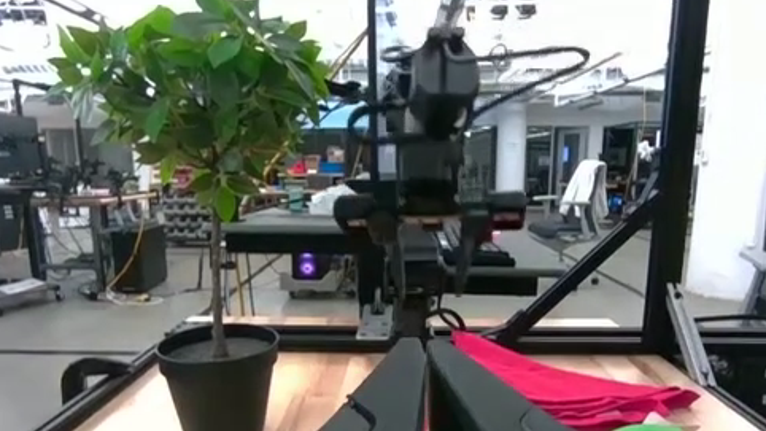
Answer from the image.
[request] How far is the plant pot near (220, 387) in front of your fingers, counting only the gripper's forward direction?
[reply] Around 32.7 centimetres
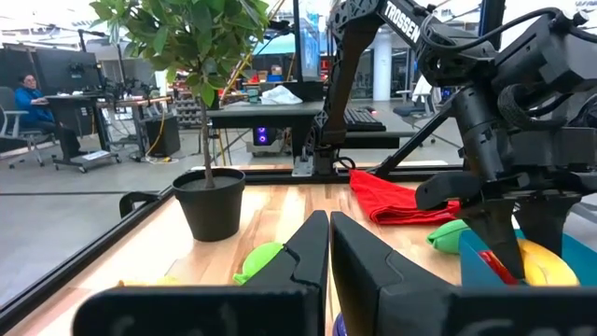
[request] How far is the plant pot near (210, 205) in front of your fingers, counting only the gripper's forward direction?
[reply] Around 34.2 centimetres
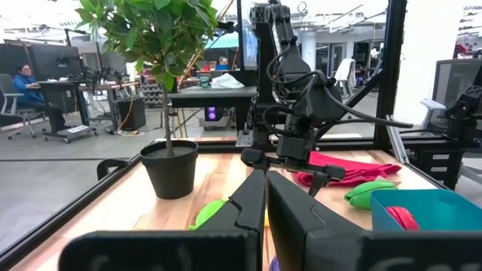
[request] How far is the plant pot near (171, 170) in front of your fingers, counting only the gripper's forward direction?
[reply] Around 34.0 centimetres
